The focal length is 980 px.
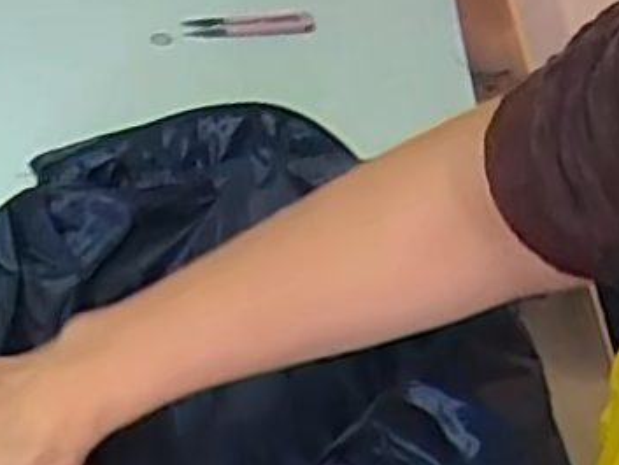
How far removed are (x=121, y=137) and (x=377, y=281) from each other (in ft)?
0.754

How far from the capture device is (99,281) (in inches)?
22.08

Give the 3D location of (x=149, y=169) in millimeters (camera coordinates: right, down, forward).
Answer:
(-98, -39, 594)

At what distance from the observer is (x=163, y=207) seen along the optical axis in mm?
581

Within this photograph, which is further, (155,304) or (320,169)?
(320,169)

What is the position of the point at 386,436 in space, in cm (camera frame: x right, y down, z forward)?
(3.6, 10.1, 50.6)

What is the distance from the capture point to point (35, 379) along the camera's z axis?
17.21 inches

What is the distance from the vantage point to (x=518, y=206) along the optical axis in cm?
39.0

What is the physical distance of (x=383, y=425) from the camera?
0.510m

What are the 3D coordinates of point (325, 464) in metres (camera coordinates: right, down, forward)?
(0.006, 0.112, 0.488)

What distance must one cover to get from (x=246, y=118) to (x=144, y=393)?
22.4cm

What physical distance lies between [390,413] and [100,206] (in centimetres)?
20.0

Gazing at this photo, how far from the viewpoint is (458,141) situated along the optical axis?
42.7 cm

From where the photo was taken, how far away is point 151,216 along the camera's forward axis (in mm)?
578

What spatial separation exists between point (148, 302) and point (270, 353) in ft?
0.197

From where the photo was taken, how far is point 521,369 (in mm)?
558

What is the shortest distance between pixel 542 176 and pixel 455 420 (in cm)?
17.9

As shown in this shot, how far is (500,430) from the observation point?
527 millimetres

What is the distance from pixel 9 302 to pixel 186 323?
5.68 inches
